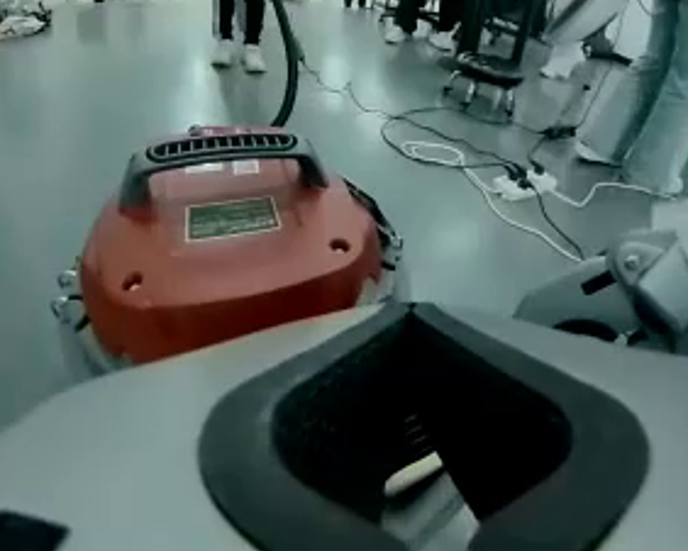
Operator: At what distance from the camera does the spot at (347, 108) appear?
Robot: approx. 56.4 in
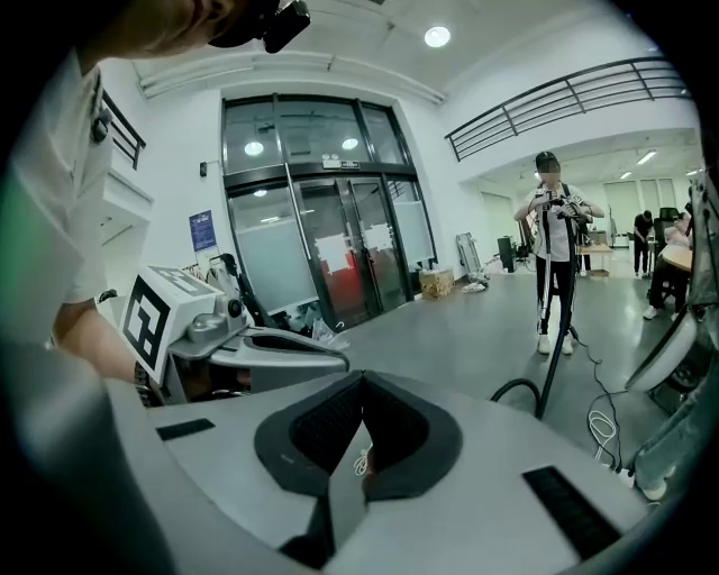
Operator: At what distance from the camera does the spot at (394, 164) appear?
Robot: approx. 118.5 in
